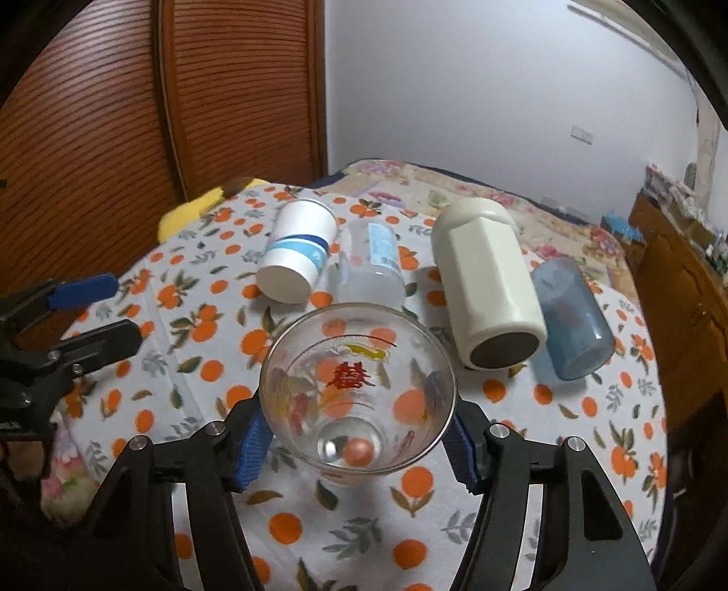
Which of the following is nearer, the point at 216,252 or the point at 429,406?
the point at 429,406

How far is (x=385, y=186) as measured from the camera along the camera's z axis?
3.477 feet

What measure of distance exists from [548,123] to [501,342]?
2.066 m

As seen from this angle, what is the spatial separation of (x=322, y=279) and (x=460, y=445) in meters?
0.224

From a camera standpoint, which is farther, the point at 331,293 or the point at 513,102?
the point at 513,102

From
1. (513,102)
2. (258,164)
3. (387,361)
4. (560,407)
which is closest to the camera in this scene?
(387,361)

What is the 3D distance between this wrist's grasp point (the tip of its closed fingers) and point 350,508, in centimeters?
9.0

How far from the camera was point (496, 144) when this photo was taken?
159.1cm

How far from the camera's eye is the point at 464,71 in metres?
1.319

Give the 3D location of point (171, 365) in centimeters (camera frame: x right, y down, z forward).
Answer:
(-16.0, 5.6, 20.1)

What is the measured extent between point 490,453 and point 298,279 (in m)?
0.192

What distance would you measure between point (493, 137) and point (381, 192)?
4.193 feet

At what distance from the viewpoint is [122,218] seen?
550mm

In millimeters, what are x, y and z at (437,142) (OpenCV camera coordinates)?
(607, -1183, 1791)

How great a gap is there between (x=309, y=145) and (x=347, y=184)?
0.327m

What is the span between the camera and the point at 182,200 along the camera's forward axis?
719 millimetres

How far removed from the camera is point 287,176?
109.8 cm

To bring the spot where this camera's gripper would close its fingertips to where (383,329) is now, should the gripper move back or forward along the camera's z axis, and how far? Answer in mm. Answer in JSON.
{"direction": "back", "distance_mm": 19}

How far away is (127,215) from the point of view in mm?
559

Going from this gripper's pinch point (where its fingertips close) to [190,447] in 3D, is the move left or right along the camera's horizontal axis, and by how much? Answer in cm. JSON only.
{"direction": "left", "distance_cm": 4.9}

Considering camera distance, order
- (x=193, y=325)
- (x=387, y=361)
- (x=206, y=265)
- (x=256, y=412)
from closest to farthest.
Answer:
(x=256, y=412) → (x=387, y=361) → (x=193, y=325) → (x=206, y=265)

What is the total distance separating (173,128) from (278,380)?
0.836 metres

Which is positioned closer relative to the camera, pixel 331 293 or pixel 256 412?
pixel 256 412

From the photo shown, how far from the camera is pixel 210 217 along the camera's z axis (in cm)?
37.9

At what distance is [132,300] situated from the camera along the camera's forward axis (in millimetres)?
254

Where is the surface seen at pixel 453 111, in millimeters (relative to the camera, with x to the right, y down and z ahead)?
(690, -1352, 1568)

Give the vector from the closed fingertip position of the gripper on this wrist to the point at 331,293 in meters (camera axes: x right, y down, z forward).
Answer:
(-0.025, -0.044, 0.138)
